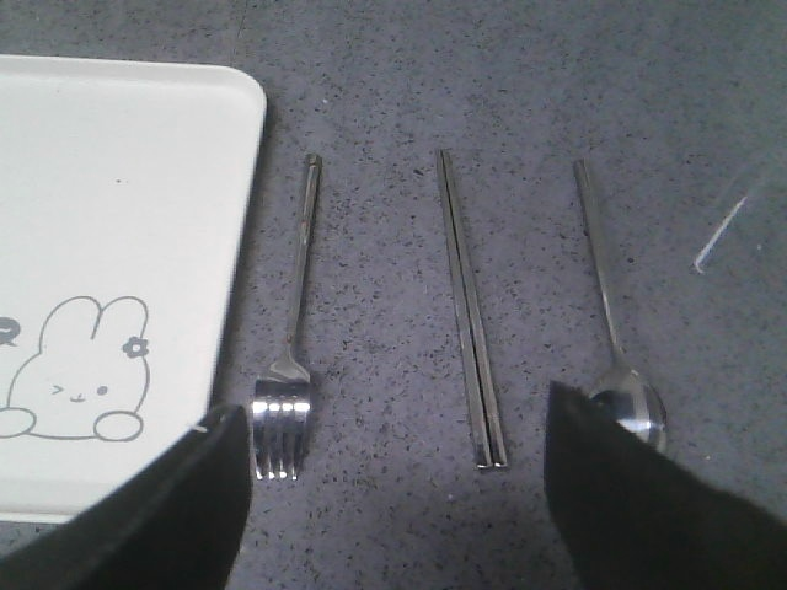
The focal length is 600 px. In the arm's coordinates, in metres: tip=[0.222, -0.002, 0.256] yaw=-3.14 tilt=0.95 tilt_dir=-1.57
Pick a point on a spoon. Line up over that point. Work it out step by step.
Spoon: pixel (621, 392)
Spot straight below the gripper: (408, 572)
Gap right in the picture ~ 0.100 m
Gap up in the picture ~ 0.073 m
Picture right, in the arm's axes = (cos(yaw), sin(yaw)) = (cos(-3.14), sin(-3.14)) = (-1.000, -0.002)
Picture up, in the arm's axes = (-sin(yaw), cos(yaw)) = (0.002, -1.000)
Move = gap right * picture right + gap up * picture up = 0.100 * (-1.000, -0.002) + 0.073 * (0.002, -1.000) = (-0.100, -0.073) m
Target = tip + move = (0.222, -0.002) + (-0.100, -0.073) = (0.122, -0.075) m
Length of the move = sqrt((-0.100)**2 + (-0.073)**2) = 0.124 m
Already lined up (within 0.02 m)? 0.124 >= 0.02, so no
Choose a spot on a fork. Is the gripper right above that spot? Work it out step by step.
Fork: pixel (285, 387)
Spot straight below the gripper: (408, 572)
Gap right in the picture ~ -0.053 m
Gap up in the picture ~ 0.075 m
Picture right, in the arm's axes = (cos(yaw), sin(yaw)) = (cos(-3.14), sin(-3.14)) = (-1.000, -0.002)
Picture up, in the arm's axes = (-sin(yaw), cos(yaw)) = (0.002, -1.000)
Move = gap right * picture right + gap up * picture up = -0.053 * (-1.000, -0.002) + 0.075 * (0.002, -1.000) = (0.053, -0.075) m
Target = tip + move = (0.222, -0.002) + (0.053, -0.075) = (0.275, -0.077) m
Length of the move = sqrt(0.053**2 + (-0.075)**2) = 0.092 m
Lined up (within 0.02 m)? 0.092 >= 0.02, so no
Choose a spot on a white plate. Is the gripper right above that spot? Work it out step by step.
White plate: pixel (127, 156)
Spot straight below the gripper: (408, 572)
Gap right in the picture ~ -0.155 m
Gap up in the picture ~ 0.216 m
Picture right, in the arm's axes = (cos(yaw), sin(yaw)) = (cos(-3.14), sin(-3.14)) = (-1.000, -0.002)
Picture up, in the arm's axes = (-sin(yaw), cos(yaw)) = (0.002, -1.000)
Move = gap right * picture right + gap up * picture up = -0.155 * (-1.000, -0.002) + 0.216 * (0.002, -1.000) = (0.155, -0.216) m
Target = tip + move = (0.222, -0.002) + (0.155, -0.216) = (0.377, -0.218) m
Length of the move = sqrt(0.155**2 + (-0.216)**2) = 0.266 m
Lined up (within 0.02 m)? 0.266 >= 0.02, so no
